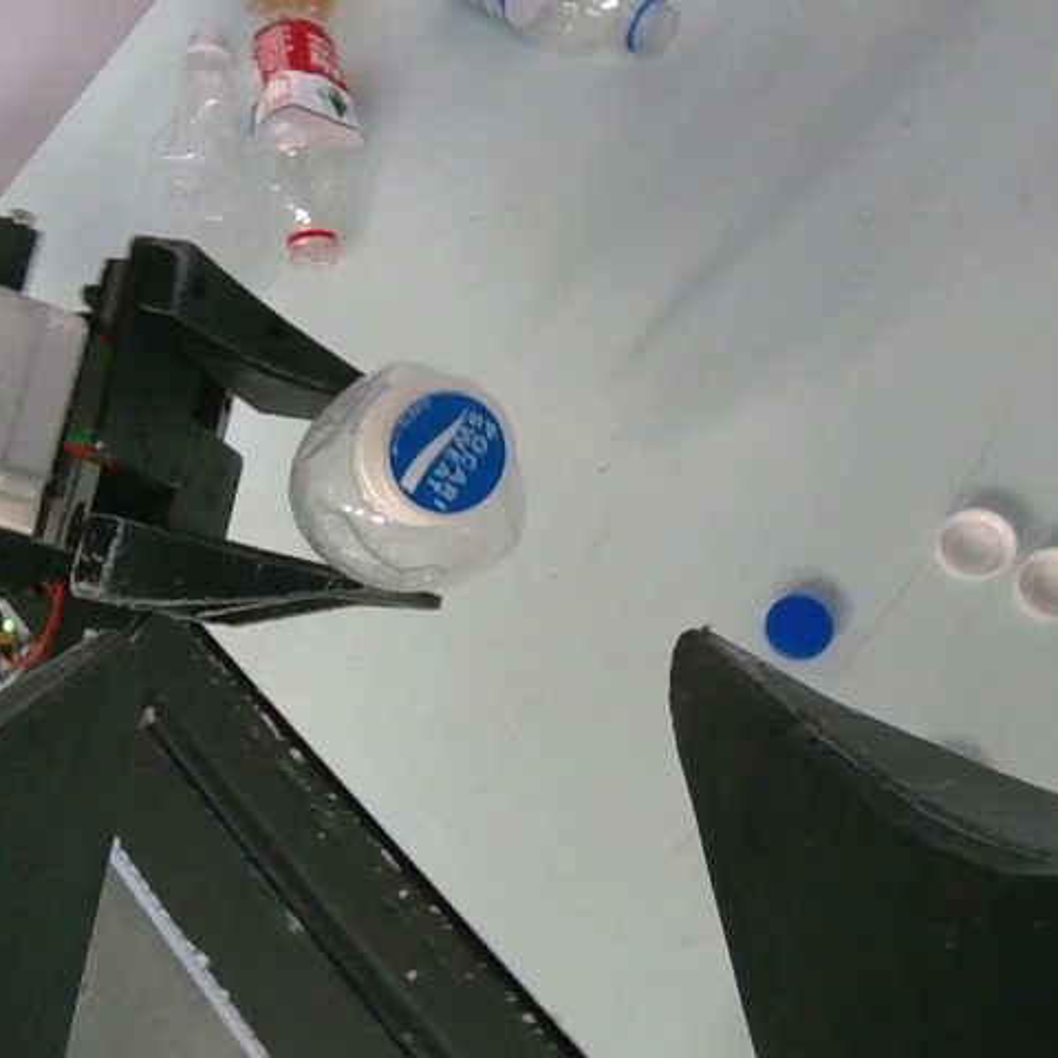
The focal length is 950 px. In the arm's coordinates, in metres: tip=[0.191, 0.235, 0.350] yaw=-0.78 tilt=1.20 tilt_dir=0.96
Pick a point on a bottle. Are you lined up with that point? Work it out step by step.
Bottle: at (402, 474)
Going straight down, the gripper lands at: (687, 747)
Offset right in the image: about -0.010 m
Offset up in the image: about 0.038 m
Image right, in the arm's axes = (cos(yaw), sin(yaw)) = (cos(-0.78), sin(-0.78)) = (0.711, -0.703)
Image up, in the arm's axes = (-sin(yaw), cos(yaw)) = (0.703, 0.711)
Move = offset right * image right + offset up * image up = -0.010 * (0.711, -0.703) + 0.038 * (0.703, 0.711) = (0.020, 0.034) m
Target = tip + move = (0.191, 0.235) + (0.020, 0.034) = (0.211, 0.269) m
Distance to move = sqrt(0.020^2 + 0.034^2) = 0.039 m
Lined up (within 0.02 m)? 0.039 >= 0.02, so no
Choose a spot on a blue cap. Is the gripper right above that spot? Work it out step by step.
Blue cap: at (799, 627)
Going straight down, the gripper lands at: (687, 747)
Offset right in the image: about 0.056 m
Offset up in the image: about 0.053 m
Image right, in the arm's axes = (cos(yaw), sin(yaw)) = (cos(-0.78), sin(-0.78)) = (0.711, -0.703)
Image up, in the arm's axes = (-sin(yaw), cos(yaw)) = (0.703, 0.711)
Move = offset right * image right + offset up * image up = 0.056 * (0.711, -0.703) + 0.053 * (0.703, 0.711) = (0.077, -0.002) m
Target = tip + move = (0.191, 0.235) + (0.077, -0.002) = (0.268, 0.233) m
Distance to move = sqrt(0.077^2 + (-0.002)^2) = 0.077 m
Lined up (within 0.02 m)? 0.077 >= 0.02, so no
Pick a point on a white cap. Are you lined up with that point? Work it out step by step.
White cap: at (1056, 578)
Going straight down, the gripper lands at: (687, 747)
Offset right in the image: about 0.162 m
Offset up in the image: about 0.066 m
Image right, in the arm's axes = (cos(yaw), sin(yaw)) = (cos(-0.78), sin(-0.78)) = (0.711, -0.703)
Image up, in the arm's axes = (-sin(yaw), cos(yaw)) = (0.703, 0.711)
Move = offset right * image right + offset up * image up = 0.162 * (0.711, -0.703) + 0.066 * (0.703, 0.711) = (0.162, -0.067) m
Target = tip + move = (0.191, 0.235) + (0.162, -0.067) = (0.353, 0.168) m
Distance to move = sqrt(0.162^2 + (-0.067)^2) = 0.175 m
Lined up (within 0.02 m)? 0.175 >= 0.02, so no
